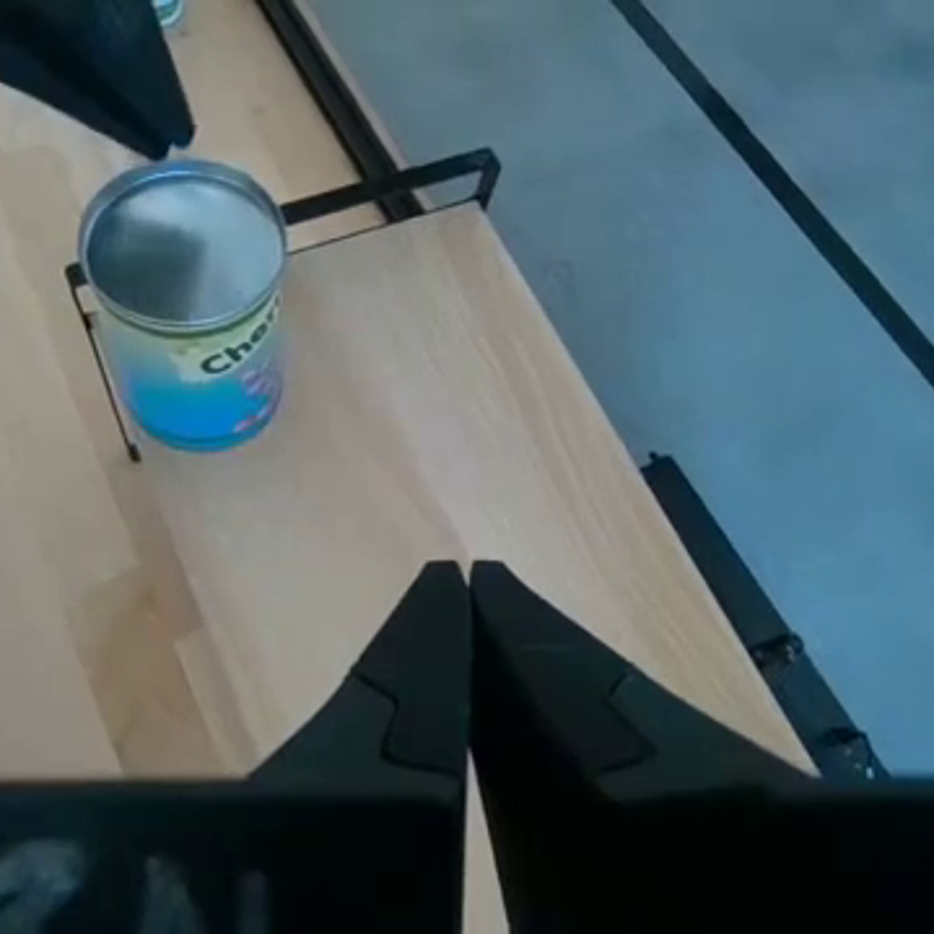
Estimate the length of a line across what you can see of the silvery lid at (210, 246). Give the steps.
Actual span: about 6.7 cm
Edge pixels: (79, 246), (284, 246)
Apparent span = 284 - 79 = 205 px
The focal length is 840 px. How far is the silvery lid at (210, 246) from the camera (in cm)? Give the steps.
Distance = focal length * actual span / apparent span = 840 * 6.7 / 205 = 27.5 cm
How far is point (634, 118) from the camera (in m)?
1.84
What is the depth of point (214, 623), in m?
0.32
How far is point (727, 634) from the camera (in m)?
0.34
